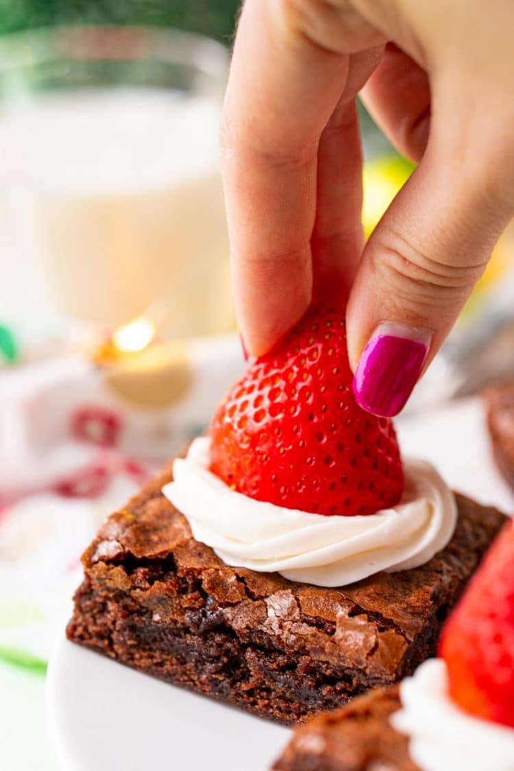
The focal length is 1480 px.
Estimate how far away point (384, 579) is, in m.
0.24
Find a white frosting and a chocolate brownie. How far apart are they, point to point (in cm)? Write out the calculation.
White frosting: pixel (313, 532), depth ≈ 23.3 cm
Chocolate brownie: pixel (262, 614), depth ≈ 23.2 cm
Offset in the image plane ≈ 1.5 cm
Depth offset = 23.3 - 23.2 = 0.1 cm
Distance = √(offset in the image plane² + depth offset²) = √(1.5² + 0.1²) = 1.5 cm
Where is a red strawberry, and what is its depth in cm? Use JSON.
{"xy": [306, 429], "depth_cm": 23.6}
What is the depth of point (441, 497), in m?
0.25
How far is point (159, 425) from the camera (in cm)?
33.7
